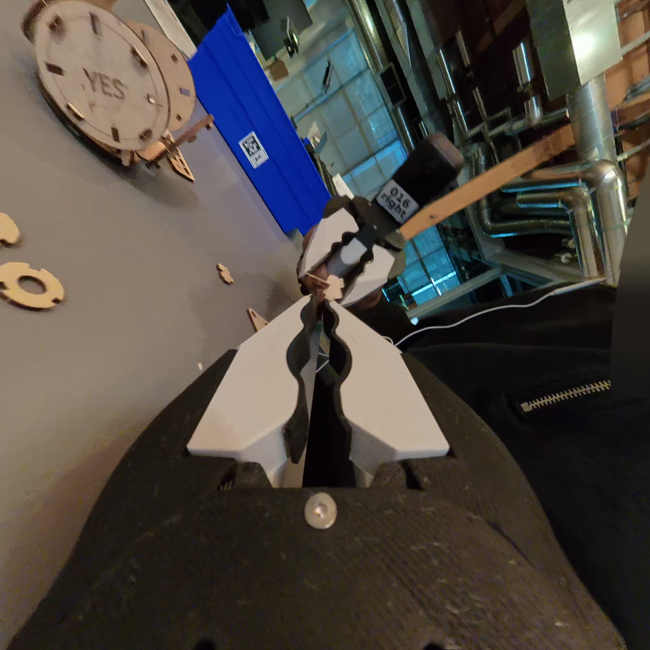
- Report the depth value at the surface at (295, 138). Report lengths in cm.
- That's 41.7 centimeters.
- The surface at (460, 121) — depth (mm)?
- 3733 millimeters or so.
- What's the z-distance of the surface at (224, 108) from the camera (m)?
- Its depth is about 0.408 meters.
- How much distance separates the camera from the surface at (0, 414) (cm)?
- The surface at (0, 414) sits about 7.3 centimeters away.
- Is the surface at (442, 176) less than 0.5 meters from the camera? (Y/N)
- Y
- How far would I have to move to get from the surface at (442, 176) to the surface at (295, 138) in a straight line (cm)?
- Straight line: 27.7 centimeters.
